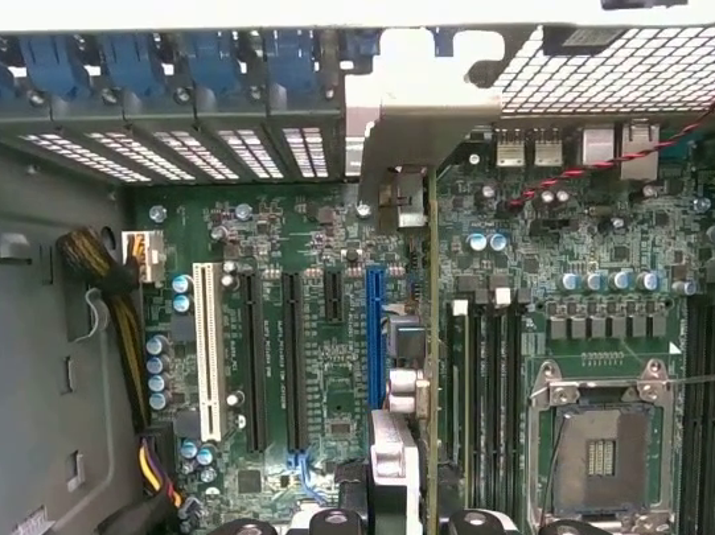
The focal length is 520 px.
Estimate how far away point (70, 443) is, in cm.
20.4
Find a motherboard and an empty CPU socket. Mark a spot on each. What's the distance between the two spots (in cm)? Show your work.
Motherboard: at (272, 238), depth ≈ 25.6 cm
Empty CPU socket: at (600, 453), depth ≈ 27.0 cm
Offset in the image plane ≈ 20.1 cm
Depth offset = 27.0 - 25.6 = 1.4 cm
Straight-line distance = √(offset in the image plane² + depth offset²) = √(20.1² + 1.4²) = 20.1 cm
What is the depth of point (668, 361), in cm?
26.7
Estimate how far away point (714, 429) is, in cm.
26.8
